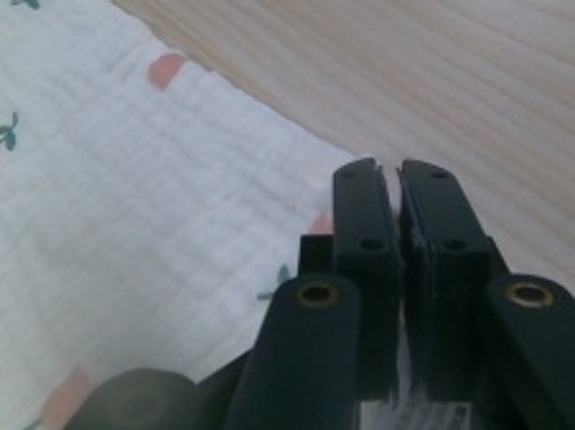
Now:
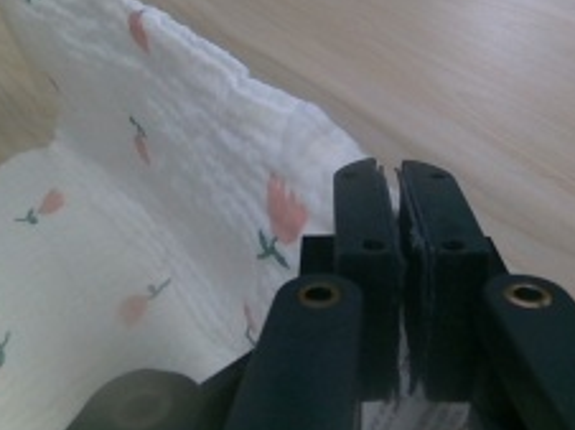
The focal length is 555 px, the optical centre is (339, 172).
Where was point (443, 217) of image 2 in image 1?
on the gripper
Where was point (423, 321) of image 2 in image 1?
on the gripper
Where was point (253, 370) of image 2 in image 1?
on the gripper
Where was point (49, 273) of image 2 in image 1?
out of view
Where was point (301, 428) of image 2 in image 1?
on the gripper
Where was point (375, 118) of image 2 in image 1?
out of view
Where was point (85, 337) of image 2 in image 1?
out of view
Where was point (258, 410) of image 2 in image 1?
on the gripper
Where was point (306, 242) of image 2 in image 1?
on the gripper
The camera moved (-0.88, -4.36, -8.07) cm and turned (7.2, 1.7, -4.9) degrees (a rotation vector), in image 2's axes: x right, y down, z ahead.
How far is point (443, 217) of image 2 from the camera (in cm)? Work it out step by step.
In image 1: it moves with the camera, so can't triangulate
Depth: about 8.7 cm
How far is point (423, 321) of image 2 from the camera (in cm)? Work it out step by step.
In image 1: it moves with the camera, so can't triangulate
Depth: about 8.0 cm
